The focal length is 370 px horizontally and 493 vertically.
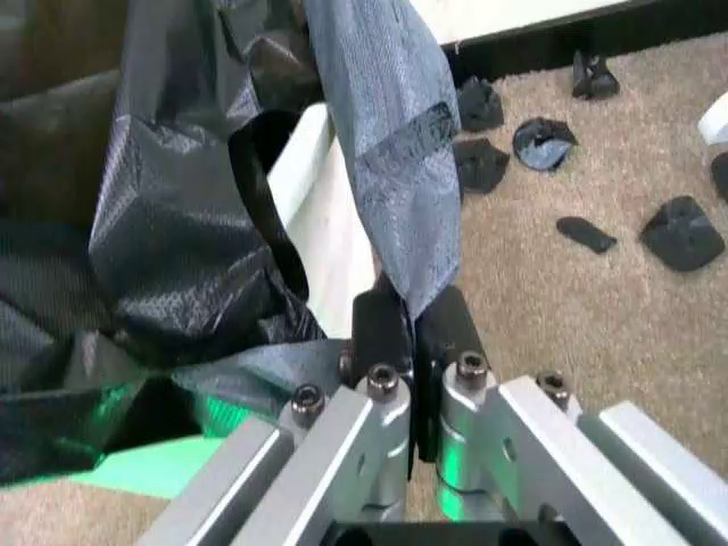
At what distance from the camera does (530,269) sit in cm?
38.6

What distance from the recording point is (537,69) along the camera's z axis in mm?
494

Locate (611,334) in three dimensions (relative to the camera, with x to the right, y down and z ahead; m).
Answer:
(0.233, 0.041, 0.341)

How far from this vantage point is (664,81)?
44.5 cm

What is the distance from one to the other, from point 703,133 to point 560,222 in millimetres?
175

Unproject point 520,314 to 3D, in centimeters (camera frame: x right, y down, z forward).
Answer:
(16.0, 2.9, 36.9)

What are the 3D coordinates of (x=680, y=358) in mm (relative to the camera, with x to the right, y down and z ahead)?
(279, 54, 320)

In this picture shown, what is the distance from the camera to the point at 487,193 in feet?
1.43

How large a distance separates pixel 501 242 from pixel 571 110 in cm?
17.5

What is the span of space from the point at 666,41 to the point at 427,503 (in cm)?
51.7

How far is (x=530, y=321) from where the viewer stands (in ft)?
1.19

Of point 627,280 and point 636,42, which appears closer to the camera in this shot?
point 627,280

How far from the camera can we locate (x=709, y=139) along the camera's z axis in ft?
1.30

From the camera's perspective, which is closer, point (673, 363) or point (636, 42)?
point (673, 363)

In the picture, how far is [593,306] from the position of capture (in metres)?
0.35

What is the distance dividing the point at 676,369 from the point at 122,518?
53.2 centimetres

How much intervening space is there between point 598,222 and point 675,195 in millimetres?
79

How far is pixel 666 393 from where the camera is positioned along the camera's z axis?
0.31 m

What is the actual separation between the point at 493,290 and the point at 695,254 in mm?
188

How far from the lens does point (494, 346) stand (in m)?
0.36
